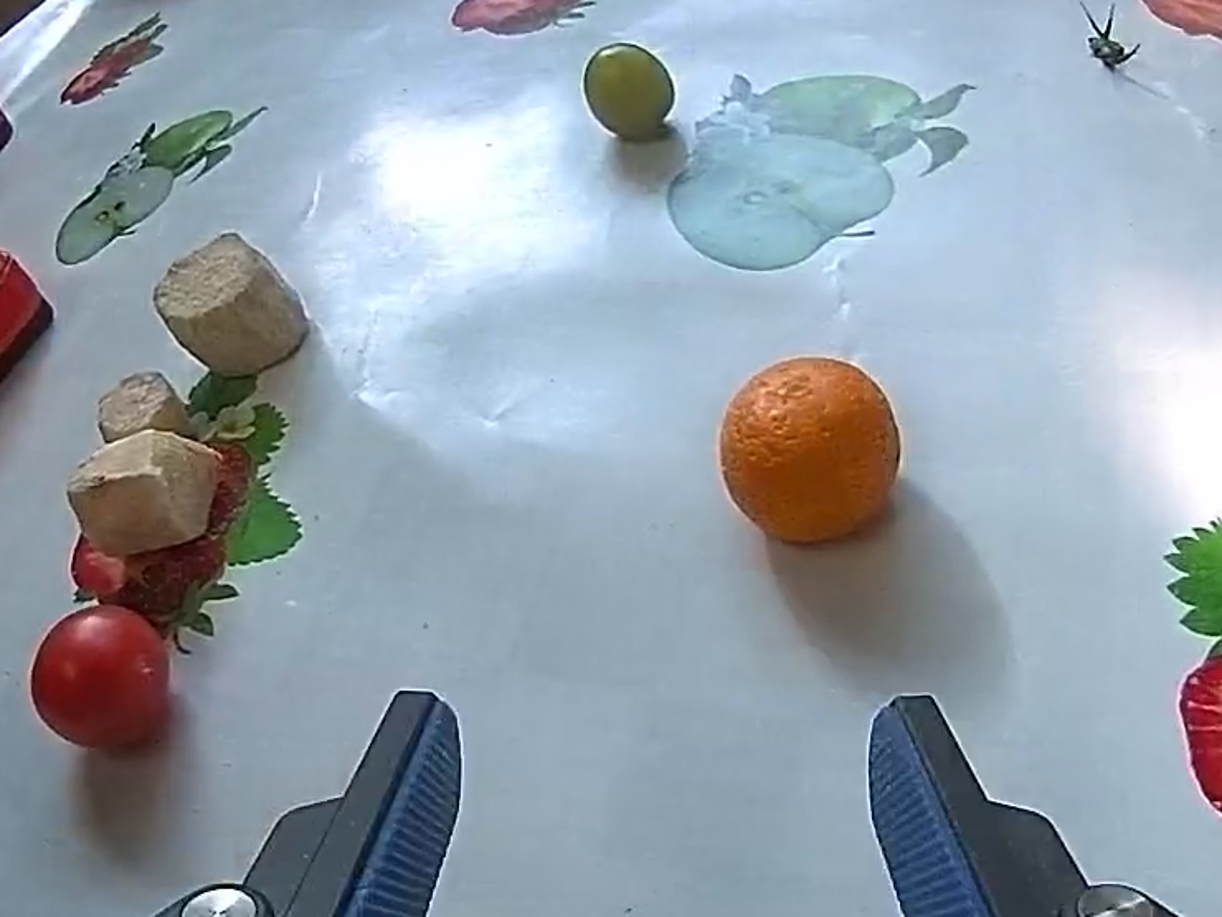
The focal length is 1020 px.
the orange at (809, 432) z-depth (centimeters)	18.1
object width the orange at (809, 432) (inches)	1.3
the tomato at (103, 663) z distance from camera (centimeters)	18.7
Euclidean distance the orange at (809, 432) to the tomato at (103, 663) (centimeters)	15.1
